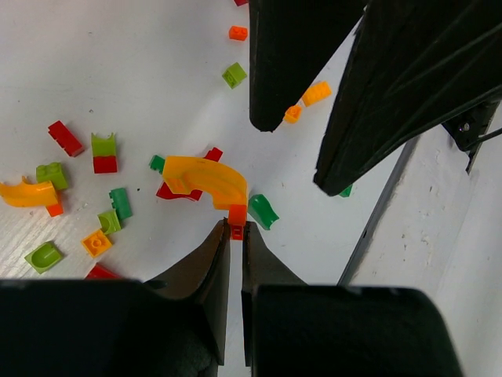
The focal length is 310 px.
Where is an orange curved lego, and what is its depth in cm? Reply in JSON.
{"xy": [25, 194], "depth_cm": 20.2}
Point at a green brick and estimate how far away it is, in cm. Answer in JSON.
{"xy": [51, 172], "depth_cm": 21.0}
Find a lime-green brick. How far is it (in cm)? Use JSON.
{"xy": [103, 147], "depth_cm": 22.8}
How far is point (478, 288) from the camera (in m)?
0.428
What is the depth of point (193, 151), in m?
0.271
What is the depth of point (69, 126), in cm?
23.3
